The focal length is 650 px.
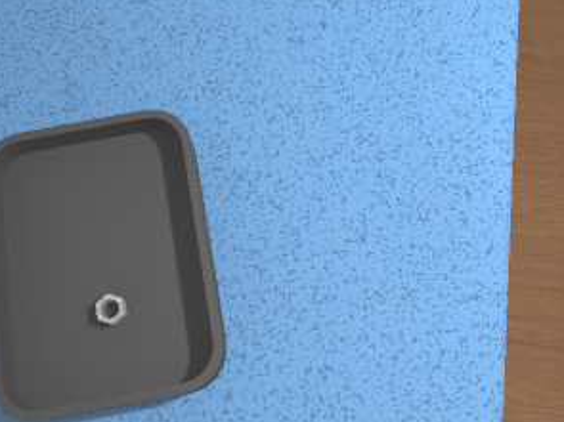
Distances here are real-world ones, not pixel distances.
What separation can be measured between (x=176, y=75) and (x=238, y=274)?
8.6 centimetres

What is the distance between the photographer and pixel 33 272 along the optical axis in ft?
0.786

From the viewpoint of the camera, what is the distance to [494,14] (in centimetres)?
27.0

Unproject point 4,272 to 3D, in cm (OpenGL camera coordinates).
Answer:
(-10.2, -2.3, -23.7)

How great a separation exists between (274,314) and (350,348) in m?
0.030

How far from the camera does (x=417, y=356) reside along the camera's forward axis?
23.4 centimetres

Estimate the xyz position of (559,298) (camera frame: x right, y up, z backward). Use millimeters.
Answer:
(413, -131, -983)

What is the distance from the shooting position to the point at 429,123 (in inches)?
10.14

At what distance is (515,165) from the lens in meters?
1.039

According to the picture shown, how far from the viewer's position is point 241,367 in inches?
9.18

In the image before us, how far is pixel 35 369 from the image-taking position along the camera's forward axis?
23.0cm

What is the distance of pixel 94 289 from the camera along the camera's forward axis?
0.780ft

